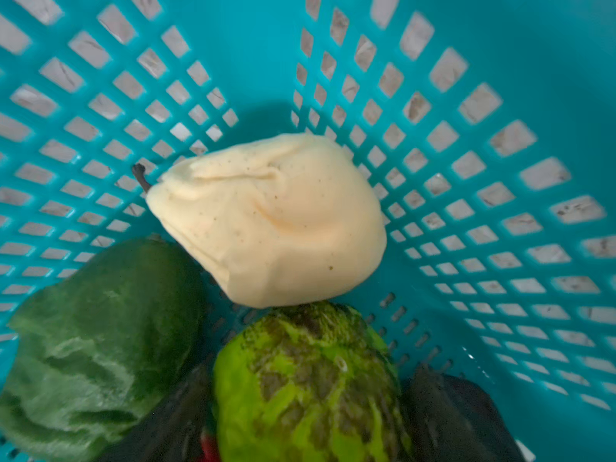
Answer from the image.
Say whether the spot at pixel (165, 383) sits closer to the lens than the spot at pixel (456, 111) does.
no
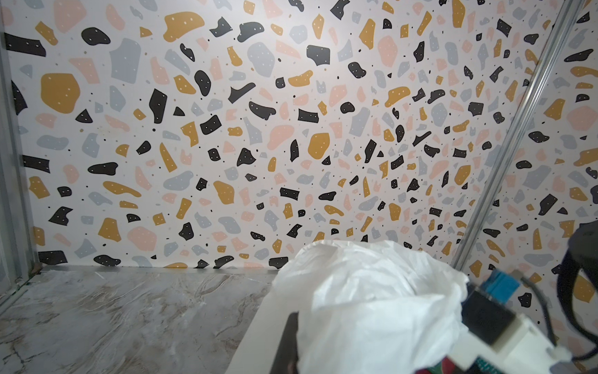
Say whether the spot at pixel (177, 241) sits closer to the lens than the spot at pixel (107, 82) does.
no
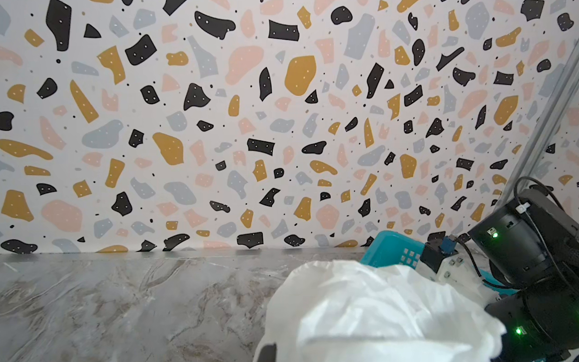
Say whether the spot at pixel (63, 159) sits closer to the lens than the spot at pixel (523, 155) does.
yes
